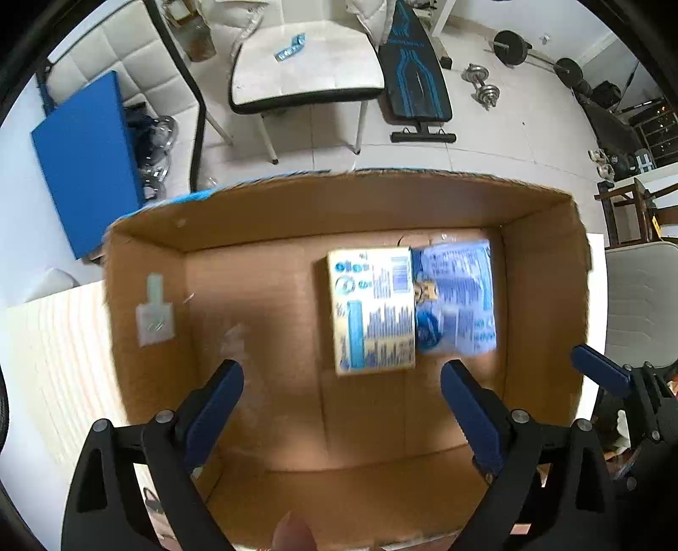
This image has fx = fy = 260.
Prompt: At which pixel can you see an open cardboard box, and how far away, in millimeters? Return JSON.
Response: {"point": [254, 220], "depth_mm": 163}

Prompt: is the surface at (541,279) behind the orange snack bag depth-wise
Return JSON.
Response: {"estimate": null}

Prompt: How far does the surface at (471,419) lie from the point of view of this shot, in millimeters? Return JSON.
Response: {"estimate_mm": 81}

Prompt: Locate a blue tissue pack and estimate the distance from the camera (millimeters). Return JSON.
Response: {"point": [455, 299], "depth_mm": 196}

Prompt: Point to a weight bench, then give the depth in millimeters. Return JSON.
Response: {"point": [413, 76], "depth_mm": 818}

